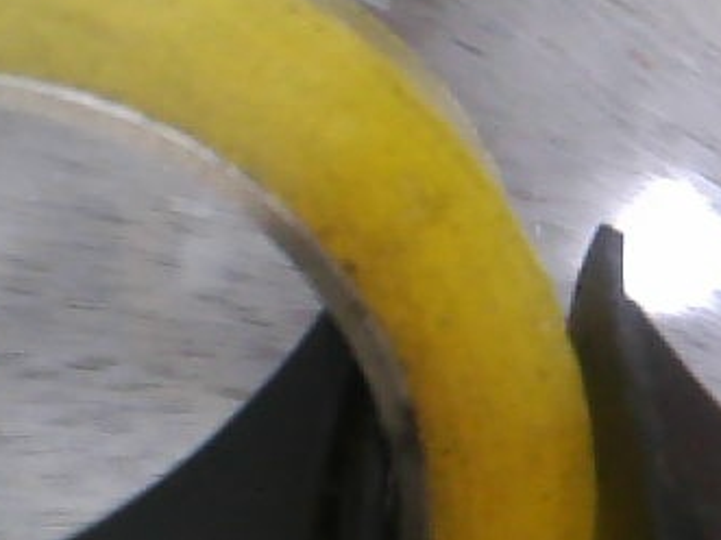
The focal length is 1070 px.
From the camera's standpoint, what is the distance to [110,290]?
0.755 feet

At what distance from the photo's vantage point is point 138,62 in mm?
89

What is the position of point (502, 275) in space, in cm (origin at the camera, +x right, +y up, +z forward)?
(1.3, -0.1, 9.6)

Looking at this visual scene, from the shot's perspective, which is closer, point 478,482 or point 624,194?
point 478,482

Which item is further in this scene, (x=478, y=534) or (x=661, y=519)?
(x=478, y=534)

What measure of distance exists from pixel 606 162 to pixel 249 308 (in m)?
0.08

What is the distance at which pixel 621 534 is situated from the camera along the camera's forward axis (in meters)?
0.09

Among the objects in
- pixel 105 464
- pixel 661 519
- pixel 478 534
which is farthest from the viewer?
pixel 105 464

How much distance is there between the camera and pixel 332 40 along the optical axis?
91mm

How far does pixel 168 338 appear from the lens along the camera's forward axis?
9.05 inches

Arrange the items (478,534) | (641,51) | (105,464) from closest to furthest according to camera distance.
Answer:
(478,534)
(641,51)
(105,464)

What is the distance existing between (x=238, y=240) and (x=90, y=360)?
3.8 cm

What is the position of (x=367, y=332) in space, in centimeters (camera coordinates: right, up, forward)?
(0.1, -0.5, 9.6)

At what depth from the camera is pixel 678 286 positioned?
21.7 cm

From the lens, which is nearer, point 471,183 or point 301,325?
point 471,183

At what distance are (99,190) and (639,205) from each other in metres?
0.11

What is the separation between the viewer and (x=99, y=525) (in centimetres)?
7.9

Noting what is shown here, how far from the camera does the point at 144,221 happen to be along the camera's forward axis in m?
0.23

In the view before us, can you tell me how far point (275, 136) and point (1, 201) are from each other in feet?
0.51

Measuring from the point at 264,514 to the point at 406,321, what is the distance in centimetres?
2.4

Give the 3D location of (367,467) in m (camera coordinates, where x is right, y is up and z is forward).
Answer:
(0.001, -0.017, 0.098)

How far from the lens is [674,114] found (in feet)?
0.70
